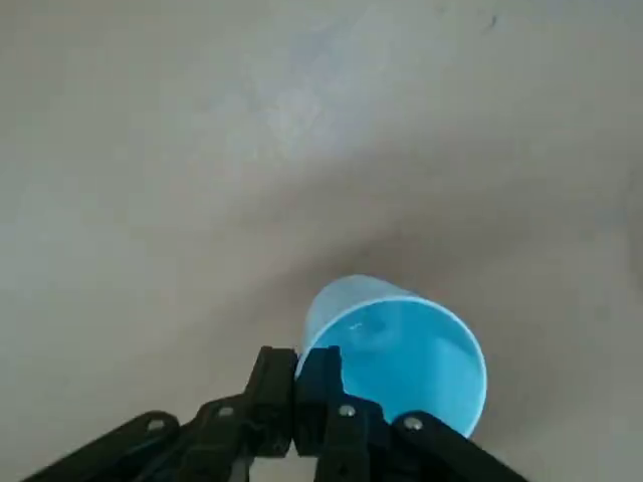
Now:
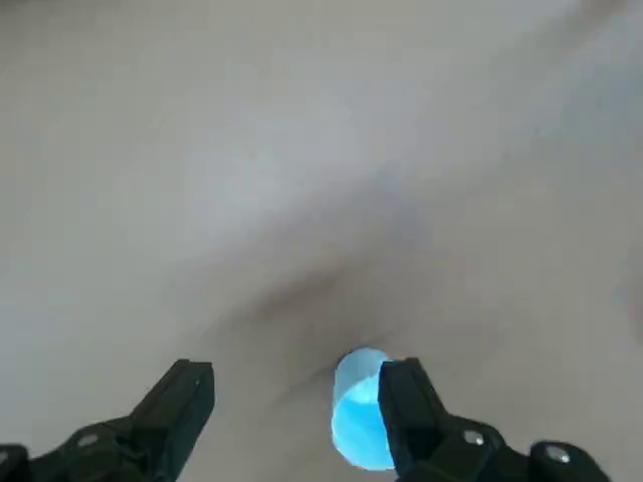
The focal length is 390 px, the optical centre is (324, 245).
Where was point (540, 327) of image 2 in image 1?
[513, 237]
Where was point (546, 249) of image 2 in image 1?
[533, 138]
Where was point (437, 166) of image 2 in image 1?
[398, 14]
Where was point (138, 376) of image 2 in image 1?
[44, 251]
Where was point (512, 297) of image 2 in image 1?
[482, 197]
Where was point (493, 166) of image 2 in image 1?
[475, 18]
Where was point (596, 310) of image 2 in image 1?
[588, 222]
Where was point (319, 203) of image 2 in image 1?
[244, 58]
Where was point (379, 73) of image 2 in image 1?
out of view
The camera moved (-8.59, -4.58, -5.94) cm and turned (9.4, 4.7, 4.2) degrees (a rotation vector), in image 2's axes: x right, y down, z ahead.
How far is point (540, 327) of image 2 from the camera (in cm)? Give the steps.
Match in image 1: (513, 237)
Lens distortion: small
Corrected for the turn = (513, 237) rotated by (-9.4, -4.7, -4.2) degrees = (477, 288)
Parallax in x = 477 - 540 = -63 px
Pixels from centre = 477 - 324 = 153 px
Depth = (focal length × move right - pixels from centre × move ahead) / parallax = (390 × (-8.59) - 153 × (-5.94)) / (-63) = (-3350.1 - (-908.82)) / (-63) = -2441.28 / (-63) = 38.8 cm
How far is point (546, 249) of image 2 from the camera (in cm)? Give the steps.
Match in image 1: (533, 138)
Lens distortion: small
Corrected for the turn = (533, 138) rotated by (-9.4, -4.7, -4.2) degrees = (482, 194)
Parallax in x = 482 - 546 = -64 px
Pixels from centre = 482 - 324 = 158 px
Depth = (focal length × move right - pixels from centre × move ahead) / parallax = (390 × (-8.59) - 158 × (-5.94)) / (-64) = (-3350.1 - (-938.52)) / (-64) = -2411.58 / (-64) = 37.7 cm
